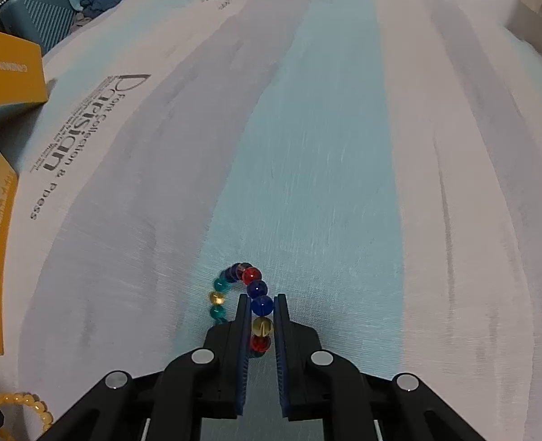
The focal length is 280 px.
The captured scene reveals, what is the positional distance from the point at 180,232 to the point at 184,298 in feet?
0.173

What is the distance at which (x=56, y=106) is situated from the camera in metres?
0.327

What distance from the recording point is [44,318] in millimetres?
162

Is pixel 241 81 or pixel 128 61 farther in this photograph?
pixel 128 61

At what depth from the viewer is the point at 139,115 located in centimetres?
28.7

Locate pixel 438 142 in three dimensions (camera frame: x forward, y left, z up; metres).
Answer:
(0.266, -0.190, 0.091)

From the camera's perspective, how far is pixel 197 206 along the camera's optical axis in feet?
0.720

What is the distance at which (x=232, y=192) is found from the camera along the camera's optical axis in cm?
22.6

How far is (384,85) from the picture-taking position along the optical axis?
1.050 feet

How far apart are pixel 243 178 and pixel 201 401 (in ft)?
0.634

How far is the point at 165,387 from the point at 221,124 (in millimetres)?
258

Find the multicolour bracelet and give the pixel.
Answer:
(253, 277)

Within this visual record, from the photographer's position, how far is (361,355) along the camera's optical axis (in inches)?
6.28

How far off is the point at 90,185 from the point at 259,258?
18.6 centimetres

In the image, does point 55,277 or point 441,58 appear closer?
point 55,277

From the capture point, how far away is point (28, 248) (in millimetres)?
195

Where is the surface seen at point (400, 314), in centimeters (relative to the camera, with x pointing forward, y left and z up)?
(17.2, -9.1, -6.5)

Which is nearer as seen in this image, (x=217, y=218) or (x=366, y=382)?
(x=366, y=382)
